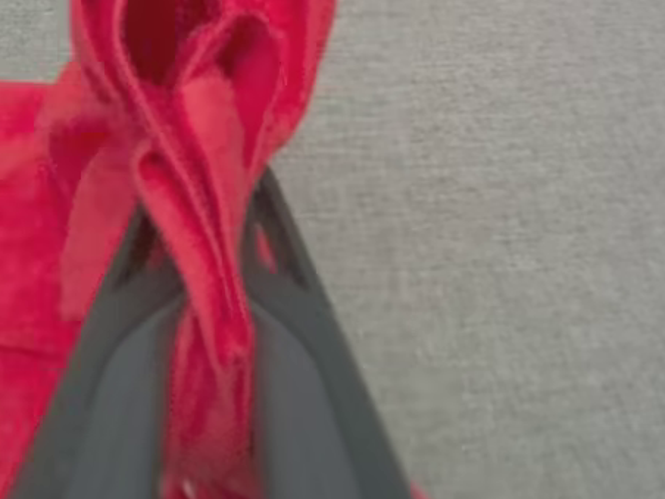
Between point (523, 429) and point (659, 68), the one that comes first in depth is point (523, 429).
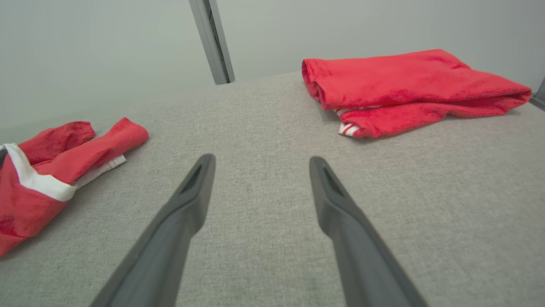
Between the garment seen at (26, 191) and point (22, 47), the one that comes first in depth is the garment seen at (26, 191).
